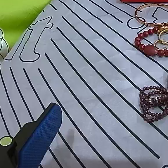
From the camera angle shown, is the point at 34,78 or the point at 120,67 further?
the point at 34,78

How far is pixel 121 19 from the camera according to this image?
243 millimetres

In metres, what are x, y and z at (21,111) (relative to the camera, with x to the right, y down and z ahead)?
(-0.076, 0.035, 0.207)

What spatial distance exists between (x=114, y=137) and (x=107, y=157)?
21mm

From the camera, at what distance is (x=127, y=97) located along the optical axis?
7.11 inches

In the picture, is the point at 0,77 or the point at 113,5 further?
the point at 113,5

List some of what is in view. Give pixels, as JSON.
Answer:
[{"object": "purple bead strand", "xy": [161, 96]}, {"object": "thin gold bangle", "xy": [155, 16]}, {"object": "dark red bead bracelet", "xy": [162, 45]}]

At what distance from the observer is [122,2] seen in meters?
0.267

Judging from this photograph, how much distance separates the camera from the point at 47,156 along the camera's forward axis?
171 mm

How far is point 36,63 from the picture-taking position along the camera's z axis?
242mm

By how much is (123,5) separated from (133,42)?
3.47 inches

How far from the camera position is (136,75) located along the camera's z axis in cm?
19.0

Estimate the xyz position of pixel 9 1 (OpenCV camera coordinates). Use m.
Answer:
(-0.161, -0.153, 0.315)

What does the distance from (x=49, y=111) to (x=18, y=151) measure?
0.127 feet

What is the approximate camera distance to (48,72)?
8.92 inches

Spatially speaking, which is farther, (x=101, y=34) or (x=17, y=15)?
(x=17, y=15)

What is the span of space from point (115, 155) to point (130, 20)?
0.182 metres

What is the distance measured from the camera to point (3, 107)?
0.709 ft
